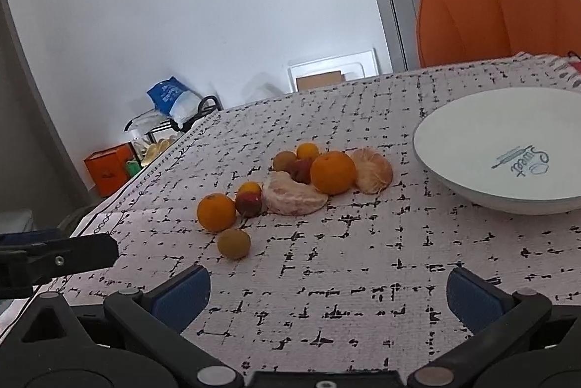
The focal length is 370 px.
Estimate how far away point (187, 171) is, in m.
0.489
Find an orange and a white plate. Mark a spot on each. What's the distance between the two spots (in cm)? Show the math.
Orange: pixel (333, 171), depth ≈ 33.5 cm
White plate: pixel (535, 151), depth ≈ 30.6 cm
Offset across the image ≈ 18.8 cm
Depth offset = 33.5 - 30.6 = 2.9 cm
Distance = √(offset across the image² + depth offset²) = √(18.8² + 2.9²) = 19.0 cm
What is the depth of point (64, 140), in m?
2.304
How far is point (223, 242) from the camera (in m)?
0.299
